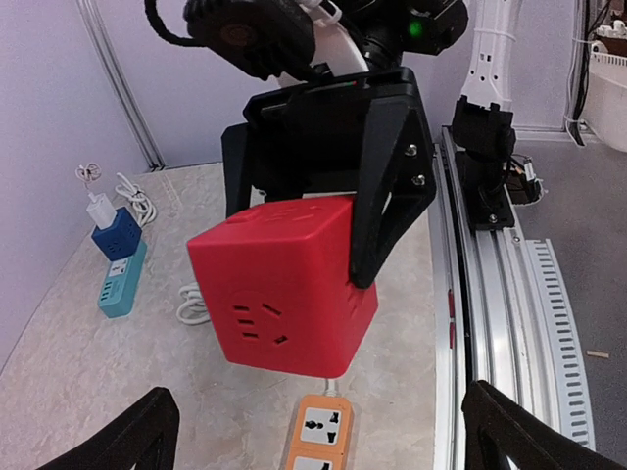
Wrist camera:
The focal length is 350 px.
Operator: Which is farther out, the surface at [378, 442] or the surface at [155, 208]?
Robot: surface at [155, 208]
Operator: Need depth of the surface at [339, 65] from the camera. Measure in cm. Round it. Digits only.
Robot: 16
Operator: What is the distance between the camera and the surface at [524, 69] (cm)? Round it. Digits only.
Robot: 53
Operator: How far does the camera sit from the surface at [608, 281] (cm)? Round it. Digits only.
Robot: 33
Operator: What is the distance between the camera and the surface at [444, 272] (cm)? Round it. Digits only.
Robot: 43
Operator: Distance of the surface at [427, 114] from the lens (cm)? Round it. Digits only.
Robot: 67
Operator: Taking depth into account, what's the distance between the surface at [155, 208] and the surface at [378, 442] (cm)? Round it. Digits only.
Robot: 61
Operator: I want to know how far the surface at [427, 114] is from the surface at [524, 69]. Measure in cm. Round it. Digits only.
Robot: 23
